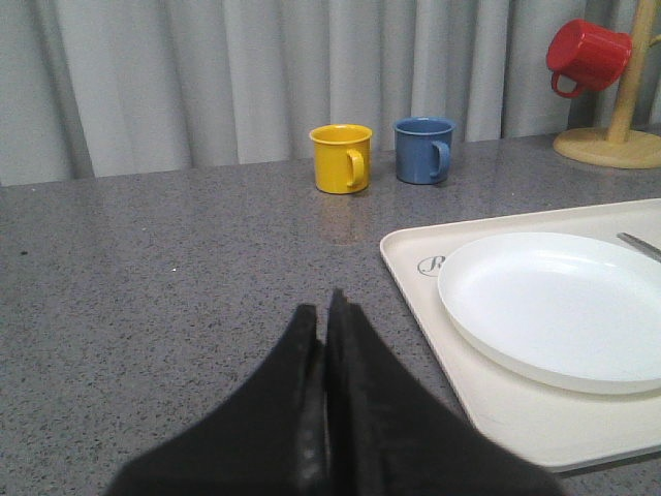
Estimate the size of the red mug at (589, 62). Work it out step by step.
True size: about 9.2 cm
Edges: (549, 50), (621, 73)
Size in the image = sqrt((621 - 549)^2 + (73 - 50)^2) = 76 px
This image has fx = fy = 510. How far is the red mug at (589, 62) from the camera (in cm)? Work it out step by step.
Depth = focal length * true size / size in the image = 510 * 9.2 / 76 = 61.7 cm
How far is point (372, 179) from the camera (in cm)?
65.9
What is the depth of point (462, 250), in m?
0.43
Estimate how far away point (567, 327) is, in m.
0.37
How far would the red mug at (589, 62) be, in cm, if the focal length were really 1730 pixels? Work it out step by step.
Depth = focal length * true size / size in the image = 1730 * 9.2 / 76 = 209.4 cm
